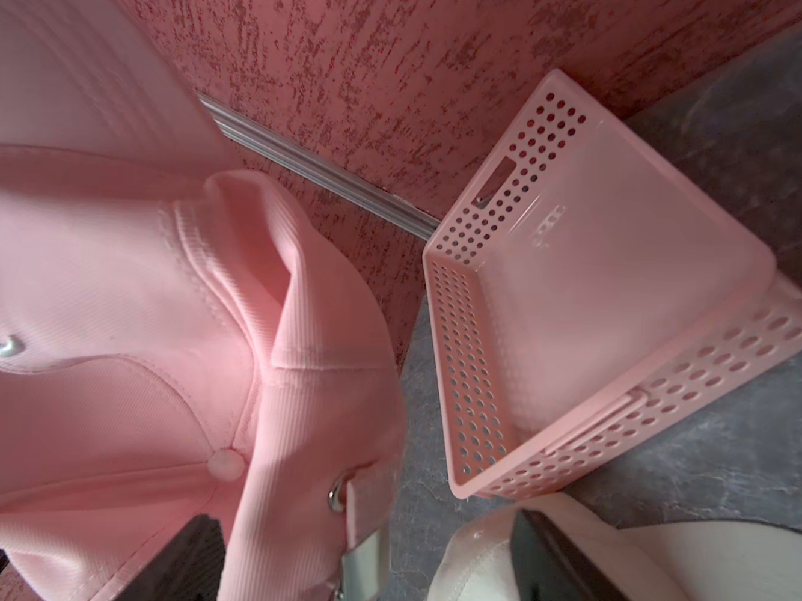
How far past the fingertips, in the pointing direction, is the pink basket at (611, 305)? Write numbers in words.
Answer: two hundred fifty-four millimetres
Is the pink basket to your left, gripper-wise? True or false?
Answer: false
